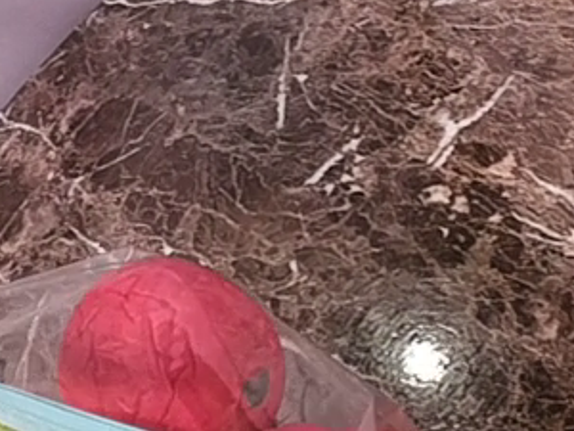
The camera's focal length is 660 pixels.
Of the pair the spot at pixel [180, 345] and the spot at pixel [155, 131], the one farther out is the spot at pixel [155, 131].
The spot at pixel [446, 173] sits 324mm from the camera.
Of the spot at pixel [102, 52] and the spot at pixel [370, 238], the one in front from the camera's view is the spot at pixel [370, 238].
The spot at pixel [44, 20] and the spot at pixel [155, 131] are 307mm apart.
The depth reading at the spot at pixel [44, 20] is 672mm.
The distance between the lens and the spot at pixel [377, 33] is 410mm.
